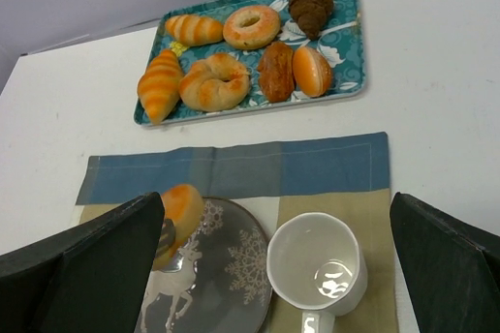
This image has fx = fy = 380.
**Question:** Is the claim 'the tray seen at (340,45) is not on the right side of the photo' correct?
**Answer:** no

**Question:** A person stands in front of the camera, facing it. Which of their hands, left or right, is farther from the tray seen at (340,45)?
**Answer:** right

